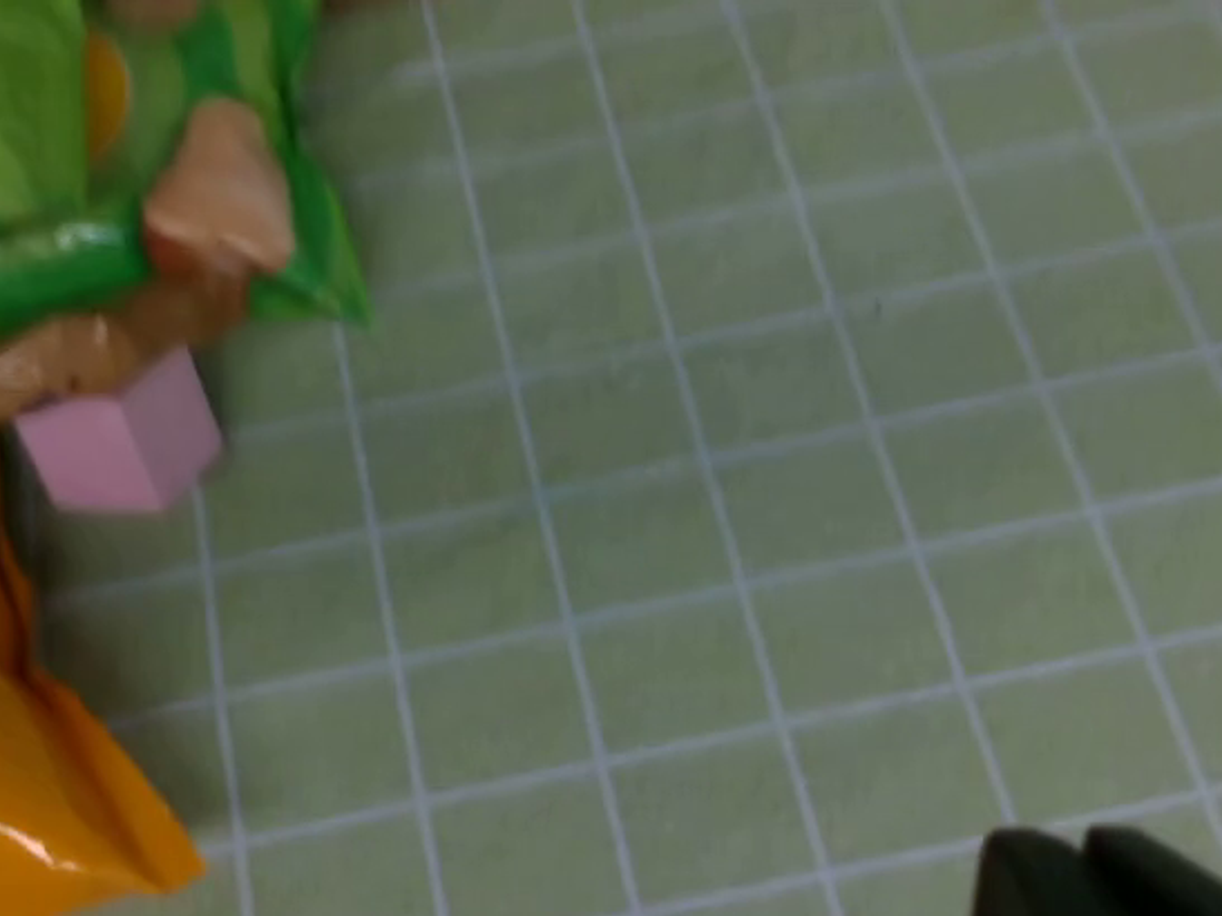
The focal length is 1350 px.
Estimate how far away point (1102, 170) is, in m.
0.42
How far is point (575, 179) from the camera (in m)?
0.43
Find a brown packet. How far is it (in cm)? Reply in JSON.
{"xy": [68, 356], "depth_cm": 32.3}
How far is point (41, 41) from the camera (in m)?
0.34
